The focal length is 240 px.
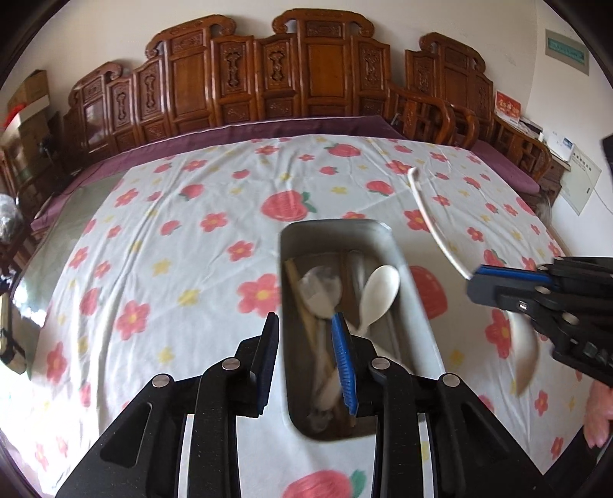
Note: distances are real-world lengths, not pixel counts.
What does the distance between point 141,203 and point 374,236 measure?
17.33 inches

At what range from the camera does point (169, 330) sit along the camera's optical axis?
0.222m

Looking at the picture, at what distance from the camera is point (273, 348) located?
0.325 feet

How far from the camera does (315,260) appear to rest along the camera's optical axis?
28.2 cm

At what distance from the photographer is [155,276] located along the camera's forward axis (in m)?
0.269

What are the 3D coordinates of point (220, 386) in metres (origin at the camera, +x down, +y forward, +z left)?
(0.041, 0.066, 0.028)

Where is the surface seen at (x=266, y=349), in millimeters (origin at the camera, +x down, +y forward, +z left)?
(36, 91, 16)

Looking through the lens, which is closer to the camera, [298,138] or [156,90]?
[298,138]

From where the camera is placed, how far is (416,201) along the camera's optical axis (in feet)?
1.223

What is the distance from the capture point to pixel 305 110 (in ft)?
3.340

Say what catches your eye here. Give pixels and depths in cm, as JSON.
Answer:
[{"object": "white spoon", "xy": [377, 293], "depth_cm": 22.6}, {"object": "tablecloth", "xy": [172, 238], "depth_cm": 31.5}, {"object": "grey metal tray", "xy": [404, 269], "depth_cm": 21.4}]

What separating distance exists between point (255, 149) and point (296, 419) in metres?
0.528

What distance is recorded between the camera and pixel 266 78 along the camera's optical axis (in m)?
0.895

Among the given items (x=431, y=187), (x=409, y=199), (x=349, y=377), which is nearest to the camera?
(x=349, y=377)

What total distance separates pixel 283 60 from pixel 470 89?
1.132 metres

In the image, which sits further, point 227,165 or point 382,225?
point 227,165

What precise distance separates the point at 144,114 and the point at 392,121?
1.331m

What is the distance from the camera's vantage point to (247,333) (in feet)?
0.739
